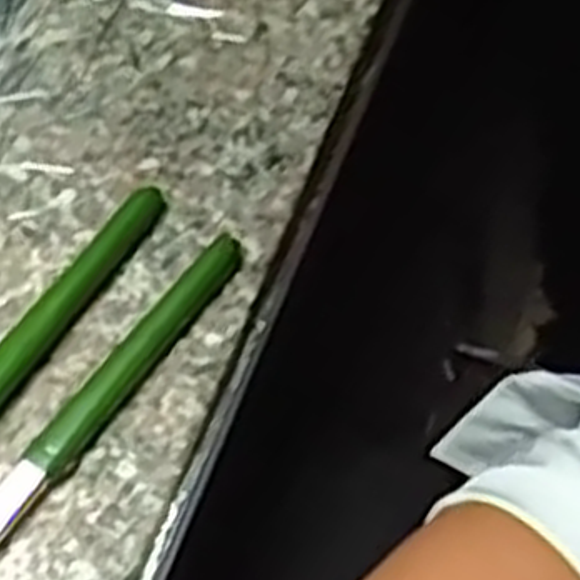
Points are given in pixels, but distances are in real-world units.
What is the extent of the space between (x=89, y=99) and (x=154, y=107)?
0.023 metres

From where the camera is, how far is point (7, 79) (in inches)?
18.21

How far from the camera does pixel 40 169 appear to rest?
443 mm

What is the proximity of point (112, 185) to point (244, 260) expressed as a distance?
53 mm

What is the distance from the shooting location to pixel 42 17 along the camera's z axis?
47.7cm

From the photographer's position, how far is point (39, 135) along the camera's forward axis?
0.450 m

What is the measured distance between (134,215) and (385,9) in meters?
0.130

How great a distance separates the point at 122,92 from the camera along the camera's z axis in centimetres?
46.2

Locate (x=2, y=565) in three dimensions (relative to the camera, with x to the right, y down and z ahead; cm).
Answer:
(-8.3, 7.9, 37.2)

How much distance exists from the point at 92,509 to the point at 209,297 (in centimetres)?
7.9

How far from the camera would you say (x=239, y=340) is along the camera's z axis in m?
0.415

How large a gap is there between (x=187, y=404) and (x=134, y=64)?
13.3 cm

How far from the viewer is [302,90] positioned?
18.26 inches

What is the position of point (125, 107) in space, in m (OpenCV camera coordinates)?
(-0.056, -0.062, 0.459)

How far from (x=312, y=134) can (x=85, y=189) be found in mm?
78

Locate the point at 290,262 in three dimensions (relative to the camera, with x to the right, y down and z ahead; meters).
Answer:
(0.000, -0.009, 0.445)

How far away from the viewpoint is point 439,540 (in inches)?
13.07

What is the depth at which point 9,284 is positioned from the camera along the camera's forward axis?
422mm
